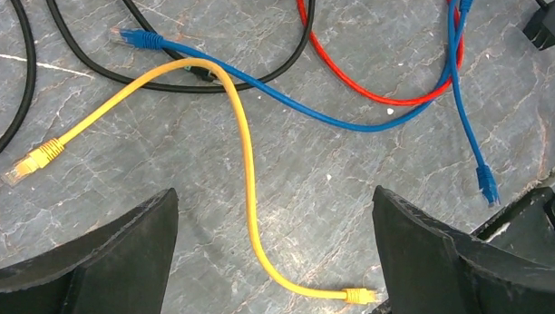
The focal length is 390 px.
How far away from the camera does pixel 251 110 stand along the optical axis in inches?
13.86

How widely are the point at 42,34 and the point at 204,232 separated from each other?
0.204 m

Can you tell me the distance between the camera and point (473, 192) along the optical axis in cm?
41.2

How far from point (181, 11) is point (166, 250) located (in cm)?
27.3

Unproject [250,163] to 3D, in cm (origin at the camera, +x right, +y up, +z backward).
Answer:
(-1.6, -0.4, -23.8)

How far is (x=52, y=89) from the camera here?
0.306 metres

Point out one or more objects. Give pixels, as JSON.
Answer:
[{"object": "yellow cable", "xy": [247, 148]}]

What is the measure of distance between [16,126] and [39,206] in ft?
0.203

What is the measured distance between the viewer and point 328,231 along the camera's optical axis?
35.5 centimetres

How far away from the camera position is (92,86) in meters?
0.315

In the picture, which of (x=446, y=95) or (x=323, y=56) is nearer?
(x=323, y=56)

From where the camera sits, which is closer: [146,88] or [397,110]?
[146,88]

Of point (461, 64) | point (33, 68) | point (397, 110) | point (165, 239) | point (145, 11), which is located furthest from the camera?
point (461, 64)

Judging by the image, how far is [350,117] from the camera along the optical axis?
38.1cm

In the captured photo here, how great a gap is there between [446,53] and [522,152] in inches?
5.63

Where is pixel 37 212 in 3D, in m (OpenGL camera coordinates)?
(-0.176, -0.041, -0.290)

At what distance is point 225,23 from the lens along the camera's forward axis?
0.359m

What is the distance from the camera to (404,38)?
16.43 inches
